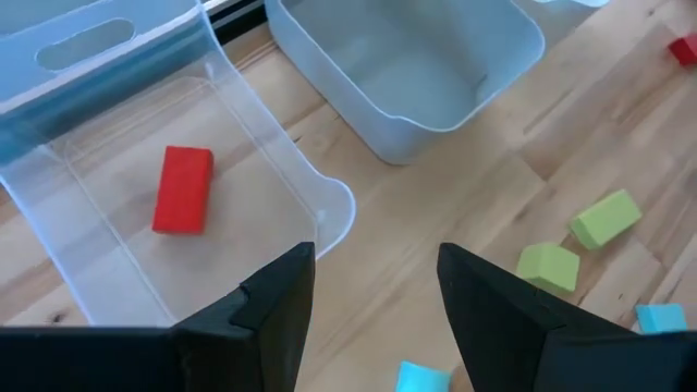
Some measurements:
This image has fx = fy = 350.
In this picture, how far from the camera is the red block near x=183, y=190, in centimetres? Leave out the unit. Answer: 24.5
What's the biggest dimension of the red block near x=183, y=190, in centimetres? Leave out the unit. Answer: 6.2
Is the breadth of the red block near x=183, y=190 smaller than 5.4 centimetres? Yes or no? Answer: Yes.
